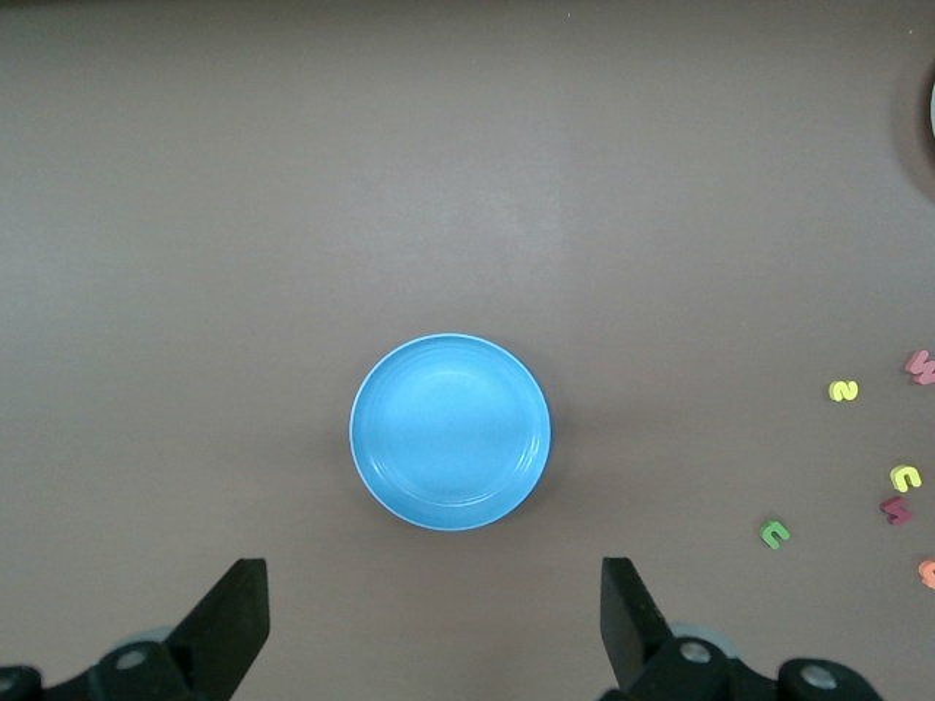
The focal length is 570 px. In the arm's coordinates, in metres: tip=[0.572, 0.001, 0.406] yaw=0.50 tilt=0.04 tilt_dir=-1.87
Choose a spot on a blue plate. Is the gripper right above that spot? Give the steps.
Blue plate: pixel (449, 415)
Where the gripper would land: (473, 372)
Gap right in the picture ≈ -0.025 m
Gap up in the picture ≈ -0.043 m
Picture right, in the arm's axes = (cos(yaw), sin(yaw)) = (cos(0.50), sin(0.50)) = (0.878, 0.479)
Picture up, in the arm's axes = (-sin(yaw), cos(yaw)) = (-0.479, 0.878)
Move = gap right · picture right + gap up · picture up = -0.025 · (0.878, 0.479) + (-0.043) · (-0.479, 0.878) = (-0.001, -0.050) m
Target = tip + move = (0.572, 0.001) + (-0.001, -0.050) = (0.571, -0.049) m
Length of the move = √((-0.001)² + (-0.050)²) = 0.050 m
Lined up (within 0.02 m)? 0.050 ≥ 0.02, so no
